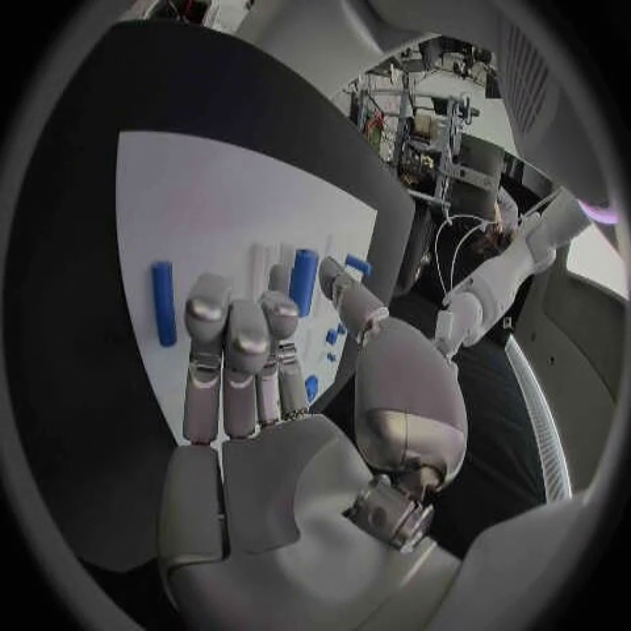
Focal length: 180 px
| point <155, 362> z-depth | 112mm |
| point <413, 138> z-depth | 921mm |
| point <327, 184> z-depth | 194mm |
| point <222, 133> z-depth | 94mm |
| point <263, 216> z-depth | 148mm |
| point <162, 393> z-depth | 124mm |
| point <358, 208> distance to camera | 264mm |
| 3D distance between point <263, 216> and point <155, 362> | 140mm |
